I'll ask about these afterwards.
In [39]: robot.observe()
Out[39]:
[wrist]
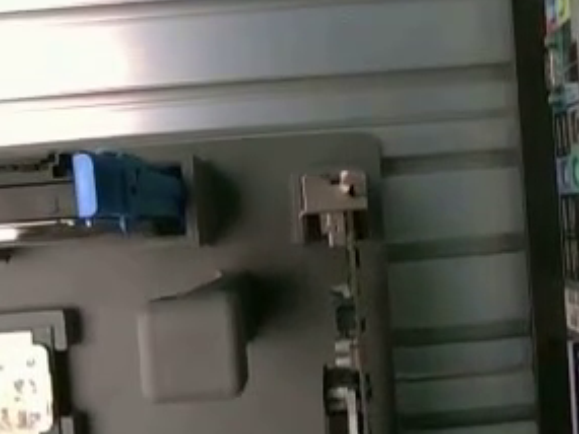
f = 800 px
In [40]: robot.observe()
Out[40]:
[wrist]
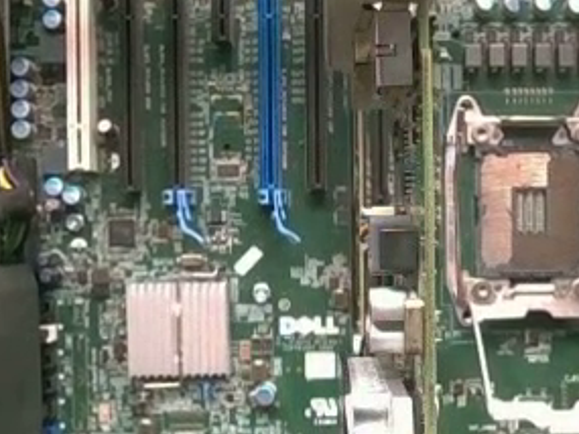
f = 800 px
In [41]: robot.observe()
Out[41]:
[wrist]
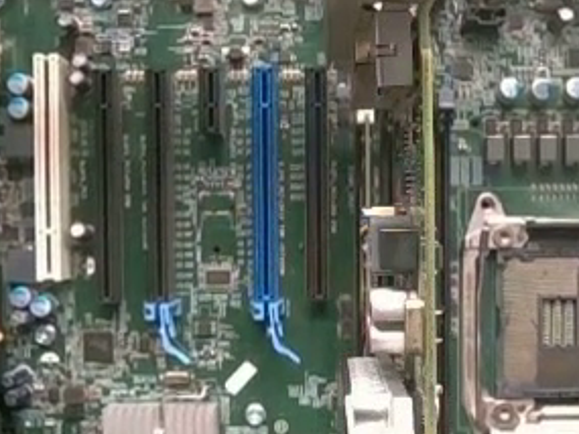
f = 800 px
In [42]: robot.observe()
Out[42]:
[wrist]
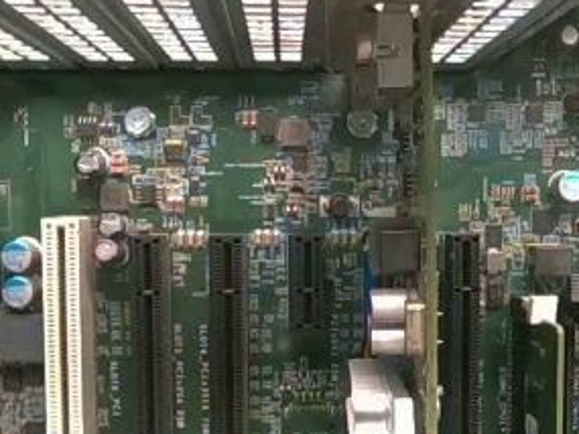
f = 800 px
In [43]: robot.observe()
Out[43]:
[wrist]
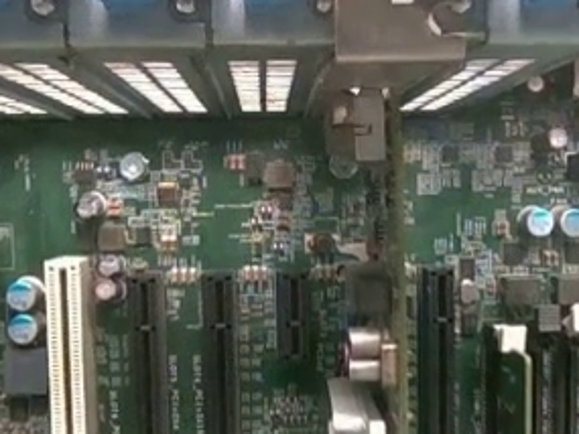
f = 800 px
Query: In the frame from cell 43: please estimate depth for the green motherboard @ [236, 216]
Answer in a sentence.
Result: The green motherboard @ [236, 216] sits 9.1 inches from the camera.
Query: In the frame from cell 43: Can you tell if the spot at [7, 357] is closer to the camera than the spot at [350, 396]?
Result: no
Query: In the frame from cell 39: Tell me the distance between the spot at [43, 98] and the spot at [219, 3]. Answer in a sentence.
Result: The segment joining the spot at [43, 98] and the spot at [219, 3] has a length of 3.6 inches.
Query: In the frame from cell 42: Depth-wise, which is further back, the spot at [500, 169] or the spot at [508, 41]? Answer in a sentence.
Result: Of the spot at [500, 169] and the spot at [508, 41], the more remote from the camera is the spot at [500, 169].
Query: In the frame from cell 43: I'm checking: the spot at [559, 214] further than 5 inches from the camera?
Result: yes
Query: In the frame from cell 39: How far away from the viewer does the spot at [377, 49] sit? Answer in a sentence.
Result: The distance between the camera and the spot at [377, 49] comes out to 14.5 inches.
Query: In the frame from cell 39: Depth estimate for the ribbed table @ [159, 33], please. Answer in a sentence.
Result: The estimated depth of the ribbed table @ [159, 33] from the camera is 14.7 inches.
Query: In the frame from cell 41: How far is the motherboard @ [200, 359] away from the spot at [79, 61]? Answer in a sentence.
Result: Measured in 3D, the distance from the motherboard @ [200, 359] to the spot at [79, 61] is 4.9 inches.
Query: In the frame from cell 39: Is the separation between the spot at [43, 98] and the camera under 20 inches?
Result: yes
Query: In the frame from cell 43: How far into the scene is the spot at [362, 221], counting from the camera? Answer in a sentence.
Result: Seen from the camera, the spot at [362, 221] lies at a depth of 9.1 inches.
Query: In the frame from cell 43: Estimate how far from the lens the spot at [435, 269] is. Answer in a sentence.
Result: The distance between the camera and the spot at [435, 269] comes out to 8.8 inches.
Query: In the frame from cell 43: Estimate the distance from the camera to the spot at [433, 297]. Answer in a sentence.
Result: The spot at [433, 297] appears at a camera distance of 8.8 inches.
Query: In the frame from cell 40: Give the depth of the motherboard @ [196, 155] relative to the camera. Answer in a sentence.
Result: The camera is separated from the motherboard @ [196, 155] by 14.2 inches.
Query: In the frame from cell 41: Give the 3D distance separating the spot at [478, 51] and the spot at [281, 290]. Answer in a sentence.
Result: The Euclidean distance from the spot at [478, 51] to the spot at [281, 290] measures 4.8 inches.
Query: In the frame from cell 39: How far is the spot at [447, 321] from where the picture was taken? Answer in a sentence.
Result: The spot at [447, 321] appears at a camera distance of 14.4 inches.
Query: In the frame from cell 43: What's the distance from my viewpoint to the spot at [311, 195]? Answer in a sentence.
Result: The spot at [311, 195] is at a depth of 9.1 inches.
